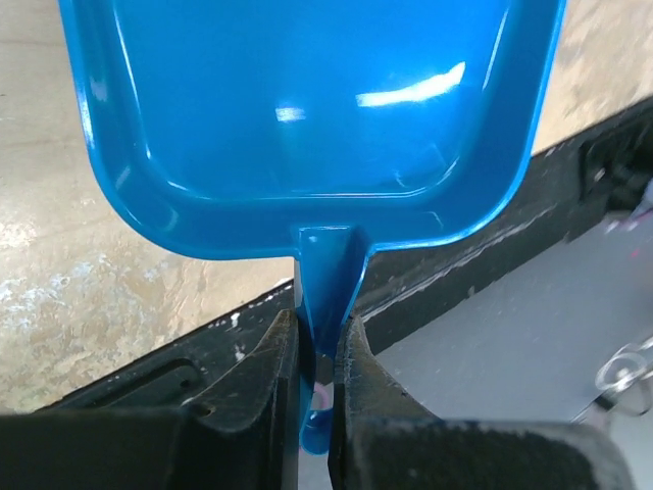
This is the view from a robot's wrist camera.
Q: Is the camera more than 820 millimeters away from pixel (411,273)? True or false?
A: false
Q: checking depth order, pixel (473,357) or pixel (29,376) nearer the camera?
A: pixel (29,376)
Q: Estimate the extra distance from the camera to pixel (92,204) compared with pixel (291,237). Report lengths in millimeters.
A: 113
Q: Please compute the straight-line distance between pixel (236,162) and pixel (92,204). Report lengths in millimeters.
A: 147
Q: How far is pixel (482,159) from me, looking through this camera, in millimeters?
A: 135
